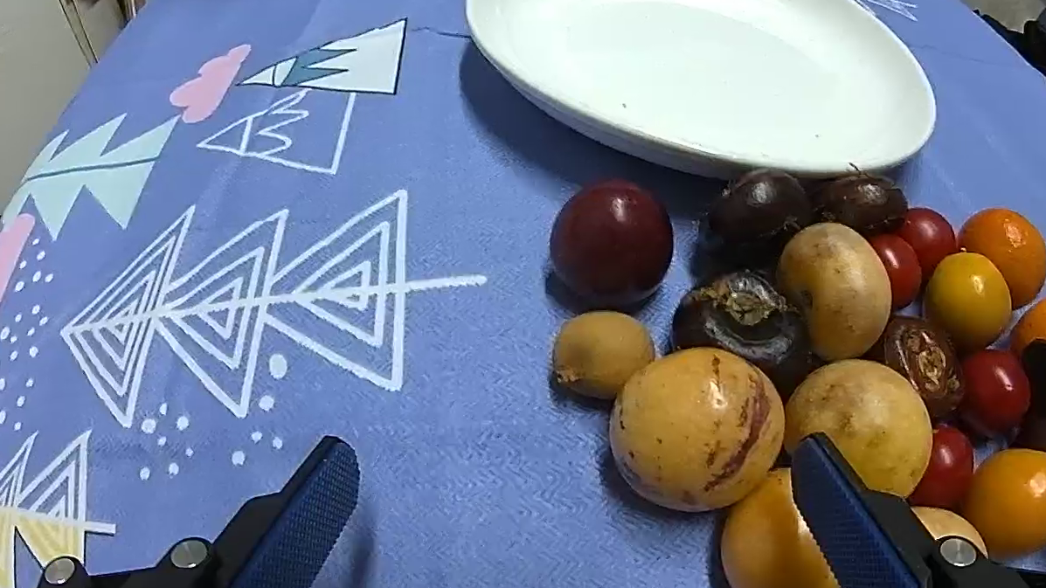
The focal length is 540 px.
**Question:** To fix the centring error on the empty white plate @ (x=698, y=51), should the camera be rotated right or left?
**Answer:** right

**Question:** If pixels are streamed from the bottom row upward, does the yellow speckled fruit @ (x=694, y=432) arrive before the orange-yellow fruit @ (x=768, y=554)?
**Answer:** no

**Question:** If air were blown at the yellow speckled fruit @ (x=694, y=432) from the photo's middle outward, which way would the yellow speckled fruit @ (x=694, y=432) be pushed, left or right?
**Answer:** right

**Question:** Seen through the back of a slide of this image, which side holds the orange-yellow fruit @ (x=768, y=554), right or left?
**Answer:** left

